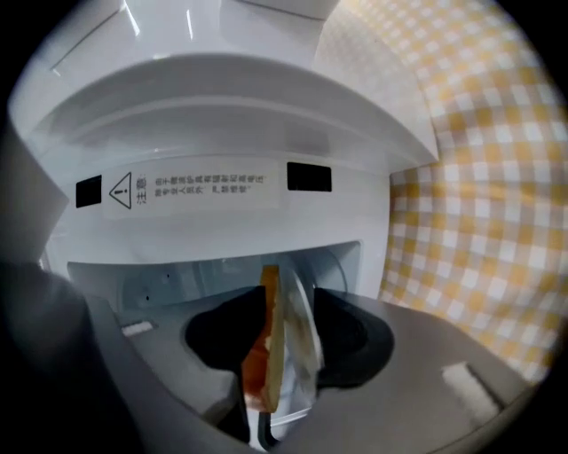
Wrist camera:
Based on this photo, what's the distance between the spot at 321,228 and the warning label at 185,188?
6.4 centimeters

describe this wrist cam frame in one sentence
A gripper with black fingertips holds a thin orange-and-white item in front of an open white appliance with a Chinese warning label, beside a yellow and white checked cloth.

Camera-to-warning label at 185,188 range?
4.5 centimeters

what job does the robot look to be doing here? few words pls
Moving a held item at a microwave

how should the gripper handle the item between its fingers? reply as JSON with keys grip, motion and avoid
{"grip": "gentle but firm, keep it from slipping", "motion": "slow and steady", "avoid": "bumping the edges of the white appliance opening"}

